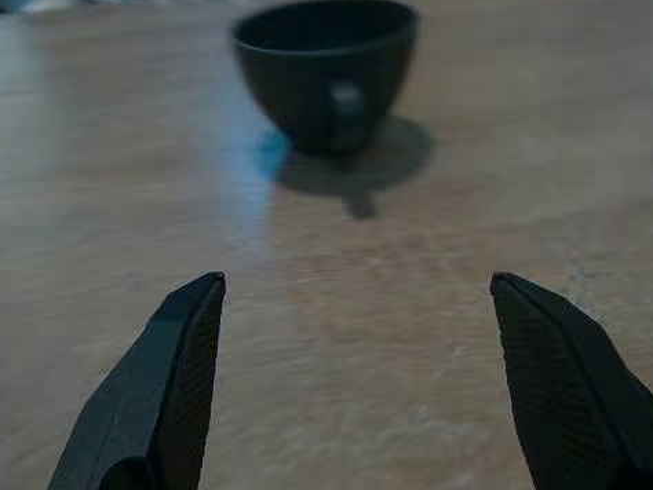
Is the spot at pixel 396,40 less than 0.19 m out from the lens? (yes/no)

no

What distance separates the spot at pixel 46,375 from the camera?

204 mm

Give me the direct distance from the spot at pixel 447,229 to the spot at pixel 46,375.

175 mm

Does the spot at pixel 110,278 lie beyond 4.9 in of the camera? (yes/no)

yes

